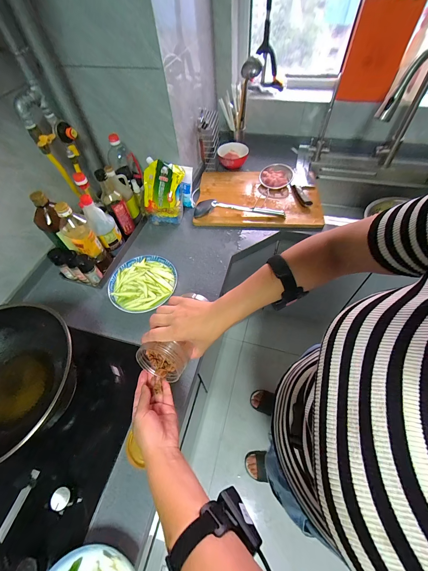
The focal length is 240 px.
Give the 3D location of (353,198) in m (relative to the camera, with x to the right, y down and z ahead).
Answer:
(0.694, -0.430, 1.196)

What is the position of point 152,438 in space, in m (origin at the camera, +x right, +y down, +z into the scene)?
(-0.094, 0.234, 0.370)

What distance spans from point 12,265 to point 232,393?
3.697ft

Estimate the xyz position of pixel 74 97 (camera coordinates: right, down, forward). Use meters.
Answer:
(-0.456, -0.613, 0.786)

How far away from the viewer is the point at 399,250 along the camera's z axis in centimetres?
27.9

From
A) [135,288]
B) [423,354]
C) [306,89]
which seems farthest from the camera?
[306,89]

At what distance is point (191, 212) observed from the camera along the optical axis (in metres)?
0.964

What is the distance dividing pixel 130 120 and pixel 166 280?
0.570 metres

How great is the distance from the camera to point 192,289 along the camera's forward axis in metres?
0.753

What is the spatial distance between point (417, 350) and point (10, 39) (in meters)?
0.952

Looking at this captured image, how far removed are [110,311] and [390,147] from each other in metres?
1.224

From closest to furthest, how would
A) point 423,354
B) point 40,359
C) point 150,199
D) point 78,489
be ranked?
point 423,354 < point 78,489 < point 40,359 < point 150,199

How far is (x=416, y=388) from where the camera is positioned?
17.0 cm

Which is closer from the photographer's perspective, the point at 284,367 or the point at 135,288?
the point at 135,288

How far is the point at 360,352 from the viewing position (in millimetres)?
207

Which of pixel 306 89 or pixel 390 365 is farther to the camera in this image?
pixel 306 89

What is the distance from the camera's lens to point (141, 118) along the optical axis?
31.73 inches

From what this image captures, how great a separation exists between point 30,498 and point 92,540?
15.1 centimetres

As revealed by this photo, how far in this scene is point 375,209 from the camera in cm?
108.5

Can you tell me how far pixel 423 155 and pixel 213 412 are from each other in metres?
1.540

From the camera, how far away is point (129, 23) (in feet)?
2.069

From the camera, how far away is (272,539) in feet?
3.085

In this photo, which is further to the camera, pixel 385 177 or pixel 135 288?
pixel 385 177
